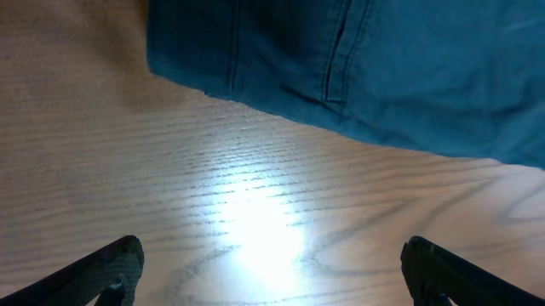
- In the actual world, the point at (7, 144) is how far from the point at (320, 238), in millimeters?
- ~210 mm.
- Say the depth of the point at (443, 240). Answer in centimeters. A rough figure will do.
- ~26 cm.
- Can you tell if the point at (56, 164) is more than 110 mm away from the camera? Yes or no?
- Yes.
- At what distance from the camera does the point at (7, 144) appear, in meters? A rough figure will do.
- ~0.15 m.
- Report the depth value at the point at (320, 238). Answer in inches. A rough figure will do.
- ~9 in.
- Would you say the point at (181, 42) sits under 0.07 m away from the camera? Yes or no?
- No.
